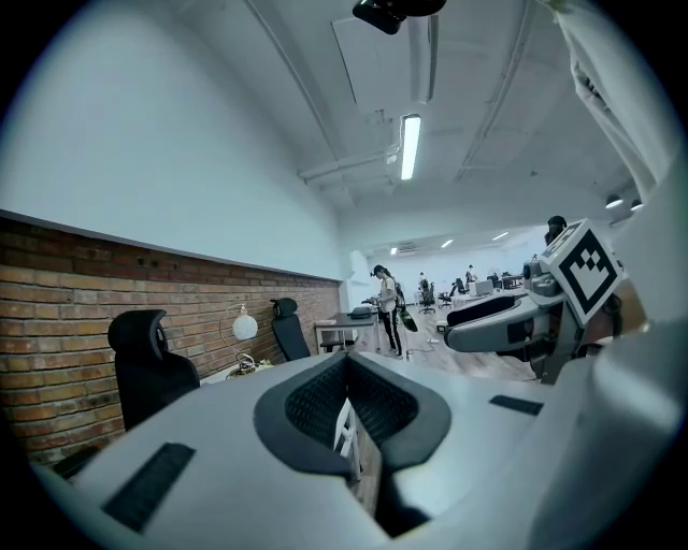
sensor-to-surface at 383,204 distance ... 3.39 m
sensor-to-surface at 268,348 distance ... 1.25 m
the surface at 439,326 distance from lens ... 3.45 m
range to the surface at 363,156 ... 1.70 m
